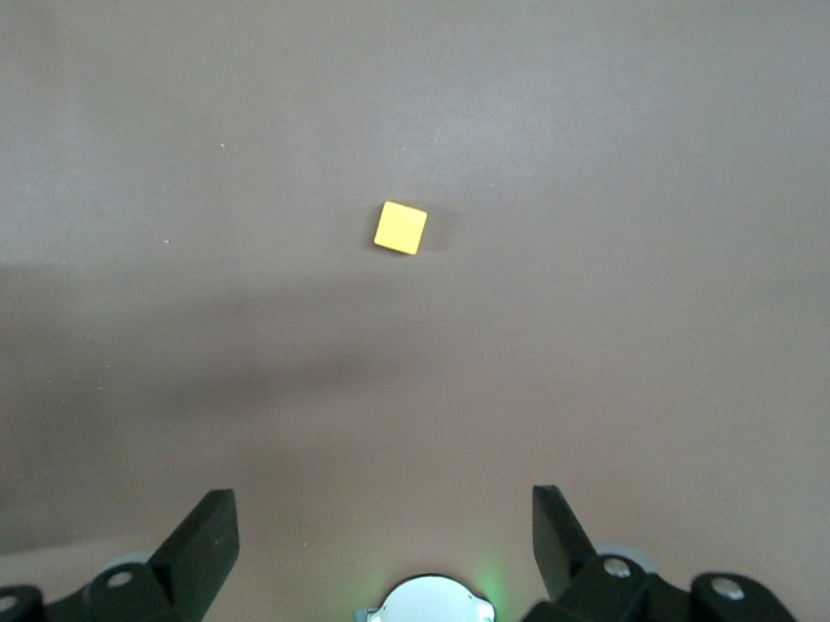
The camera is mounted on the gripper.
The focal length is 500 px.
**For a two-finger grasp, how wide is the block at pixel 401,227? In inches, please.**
I'd put it at 2.2 in.

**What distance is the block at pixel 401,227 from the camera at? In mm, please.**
589 mm from the camera.

